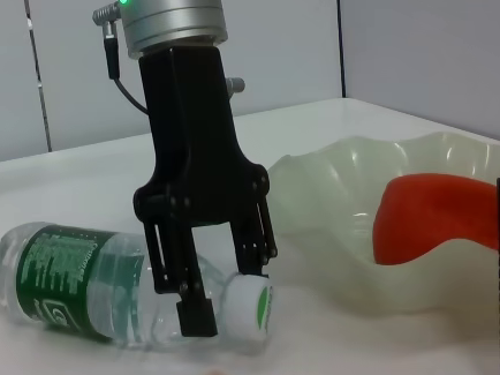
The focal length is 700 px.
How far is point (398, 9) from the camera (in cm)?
82.9
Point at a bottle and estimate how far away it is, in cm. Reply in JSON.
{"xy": [82, 280], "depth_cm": 39.4}
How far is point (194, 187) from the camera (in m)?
0.337
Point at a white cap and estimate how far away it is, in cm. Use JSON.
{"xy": [248, 297], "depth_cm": 36.8}
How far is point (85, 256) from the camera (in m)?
0.402
